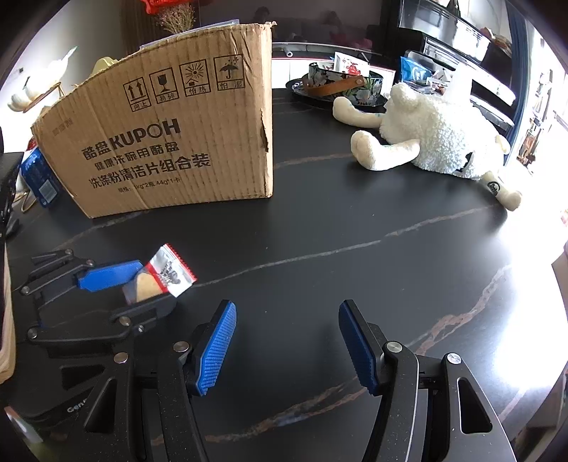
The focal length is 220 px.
1. which of the white plush sheep at (x=437, y=139) and pixel (x=303, y=305) does the camera see from farther away
the white plush sheep at (x=437, y=139)
2. which of pixel (x=280, y=342) and the table at (x=355, y=227) does the camera see from farther away
the table at (x=355, y=227)
3. which of pixel (x=385, y=204) and pixel (x=206, y=262) does the camera see from farther away
pixel (x=385, y=204)
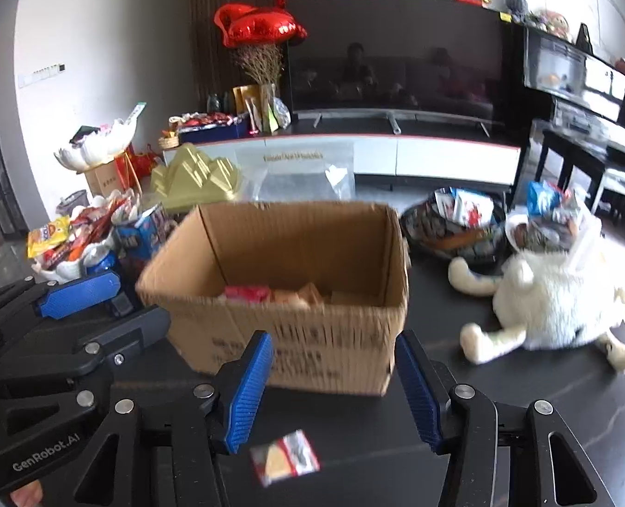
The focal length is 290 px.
4. which of pixel (x=321, y=31) and the whole plush toy at (x=551, y=302) does the camera see from farther away
pixel (x=321, y=31)
5. which of pixel (x=478, y=152) and the small snack packet at (x=286, y=452) does the camera see from farther away
pixel (x=478, y=152)
6. which of pixel (x=387, y=417) and pixel (x=428, y=174) does the camera see from farther away
pixel (x=428, y=174)
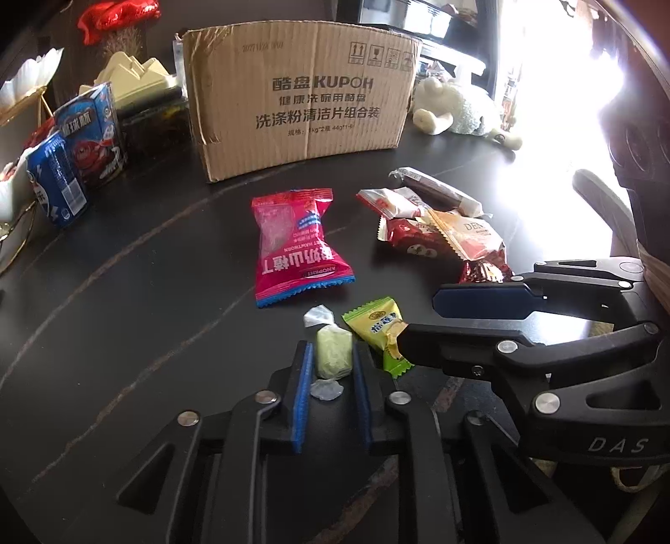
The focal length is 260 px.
7. which of pixel (x=492, y=185) and the tabletop at (x=126, y=335) does the camera see from farther away
pixel (x=492, y=185)
8. which of the pale green candy at (x=334, y=357) and pixel (x=382, y=386) does the camera see from farther away
the pale green candy at (x=334, y=357)
9. which of pixel (x=394, y=353) and pixel (x=203, y=272) does the camera see from farther away
pixel (x=203, y=272)
